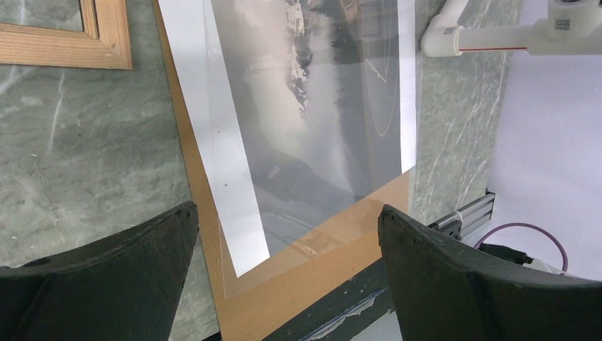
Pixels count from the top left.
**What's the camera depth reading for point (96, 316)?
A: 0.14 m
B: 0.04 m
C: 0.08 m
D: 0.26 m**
C

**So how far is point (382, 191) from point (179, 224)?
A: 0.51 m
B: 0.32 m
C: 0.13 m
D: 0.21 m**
B

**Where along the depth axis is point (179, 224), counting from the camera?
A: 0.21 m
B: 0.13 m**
B

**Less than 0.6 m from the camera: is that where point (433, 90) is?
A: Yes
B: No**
A

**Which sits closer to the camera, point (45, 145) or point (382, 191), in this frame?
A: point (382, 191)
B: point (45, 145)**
B

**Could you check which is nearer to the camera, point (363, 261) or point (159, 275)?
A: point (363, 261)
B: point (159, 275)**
B

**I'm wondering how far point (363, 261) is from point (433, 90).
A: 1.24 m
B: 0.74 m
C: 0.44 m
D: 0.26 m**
D

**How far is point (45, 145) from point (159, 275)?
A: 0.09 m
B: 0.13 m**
B

